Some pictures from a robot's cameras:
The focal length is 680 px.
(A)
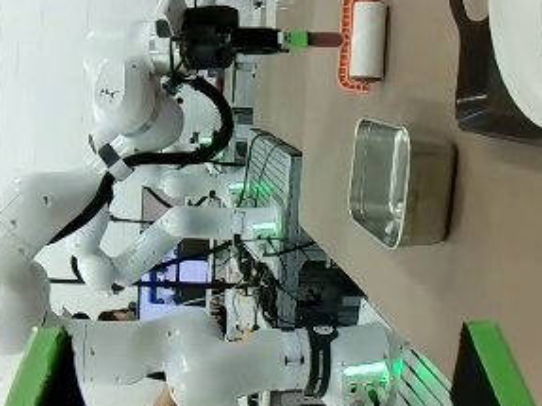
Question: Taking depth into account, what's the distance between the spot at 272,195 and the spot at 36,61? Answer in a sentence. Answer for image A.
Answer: They're about 2.37 m apart.

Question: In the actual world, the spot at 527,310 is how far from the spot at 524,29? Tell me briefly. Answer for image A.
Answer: Around 0.23 m.

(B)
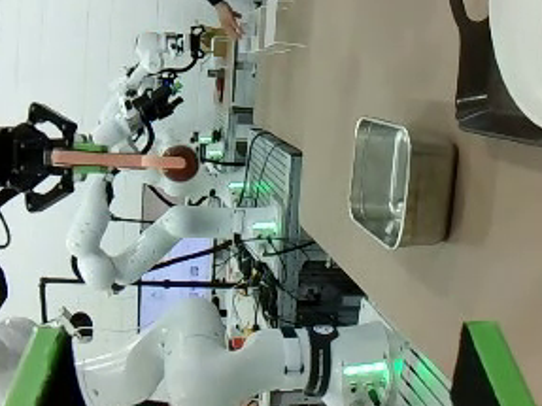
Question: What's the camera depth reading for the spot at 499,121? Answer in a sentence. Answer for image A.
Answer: Its depth is about 0.57 m.

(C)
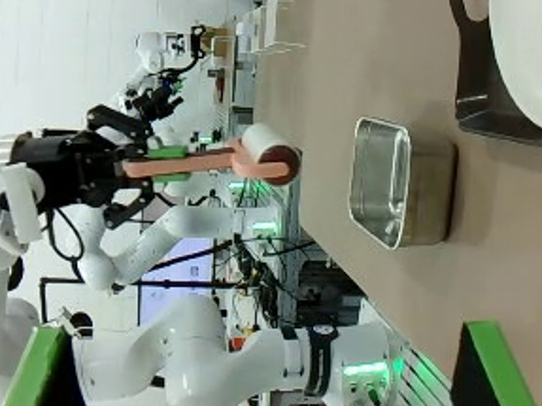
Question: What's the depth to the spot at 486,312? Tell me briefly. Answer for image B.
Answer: Somewhere near 0.60 m.

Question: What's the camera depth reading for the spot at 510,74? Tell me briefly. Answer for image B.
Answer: Roughly 0.52 m from the viewpoint.

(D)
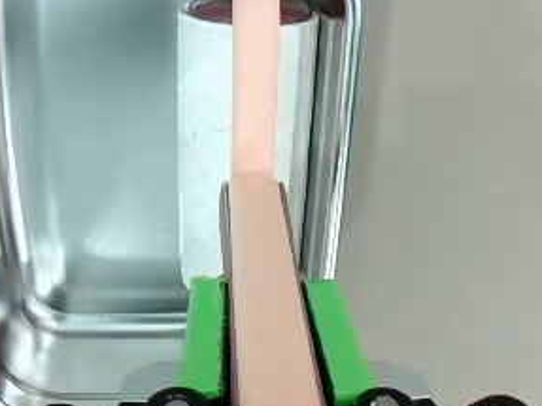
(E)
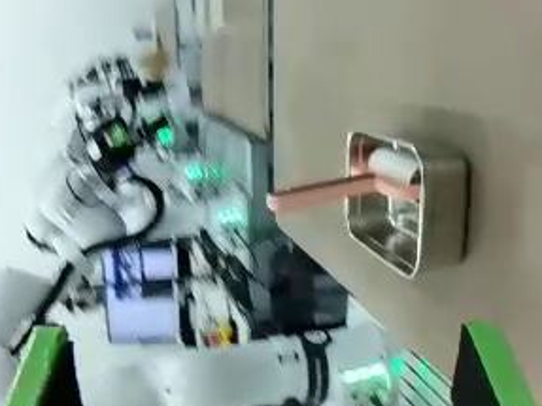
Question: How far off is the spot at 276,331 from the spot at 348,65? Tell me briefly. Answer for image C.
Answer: roughly 0.47 m

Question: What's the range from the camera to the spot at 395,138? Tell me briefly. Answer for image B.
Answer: Looks like 0.73 m.

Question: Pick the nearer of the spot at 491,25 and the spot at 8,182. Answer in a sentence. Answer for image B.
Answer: It's the spot at 491,25.

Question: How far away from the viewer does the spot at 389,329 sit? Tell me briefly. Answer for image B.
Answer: Close to 1.20 m.

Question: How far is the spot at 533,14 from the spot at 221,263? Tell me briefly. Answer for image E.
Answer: Straight line: 2.20 m.

